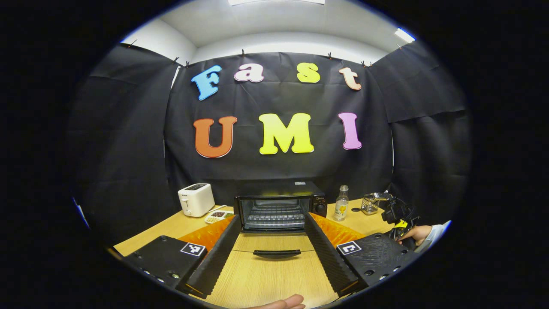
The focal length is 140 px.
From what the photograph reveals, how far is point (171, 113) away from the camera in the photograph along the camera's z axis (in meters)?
0.747

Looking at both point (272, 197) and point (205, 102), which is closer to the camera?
point (272, 197)

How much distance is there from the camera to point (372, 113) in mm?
792

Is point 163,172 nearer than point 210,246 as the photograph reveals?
No

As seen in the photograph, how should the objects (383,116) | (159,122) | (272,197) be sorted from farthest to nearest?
1. (383,116)
2. (159,122)
3. (272,197)

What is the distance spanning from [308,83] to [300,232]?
1.042 m

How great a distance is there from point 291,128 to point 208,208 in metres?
0.732

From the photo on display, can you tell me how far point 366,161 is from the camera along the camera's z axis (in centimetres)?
81.3

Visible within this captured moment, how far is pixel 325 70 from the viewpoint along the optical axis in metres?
0.841

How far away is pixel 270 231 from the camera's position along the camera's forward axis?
0.448m

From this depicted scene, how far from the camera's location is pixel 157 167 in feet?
2.143

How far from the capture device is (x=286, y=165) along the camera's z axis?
2.717ft

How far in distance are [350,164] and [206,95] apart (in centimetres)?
116.6

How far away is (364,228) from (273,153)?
0.680 m

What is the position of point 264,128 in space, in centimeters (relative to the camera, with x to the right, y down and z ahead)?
(-5.0, -20.8, 84.5)

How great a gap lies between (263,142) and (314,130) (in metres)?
0.340

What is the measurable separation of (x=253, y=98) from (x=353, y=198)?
1.074 metres

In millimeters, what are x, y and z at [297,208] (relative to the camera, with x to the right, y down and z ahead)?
(115, 277, 606)

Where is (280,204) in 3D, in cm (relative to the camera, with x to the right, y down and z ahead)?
(4.0, 26.6, 65.0)

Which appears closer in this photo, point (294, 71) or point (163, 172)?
point (163, 172)

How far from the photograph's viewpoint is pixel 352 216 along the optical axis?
51.4cm

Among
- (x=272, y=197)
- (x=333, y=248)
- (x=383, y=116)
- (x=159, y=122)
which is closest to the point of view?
(x=333, y=248)

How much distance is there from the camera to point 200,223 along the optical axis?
19.60 inches
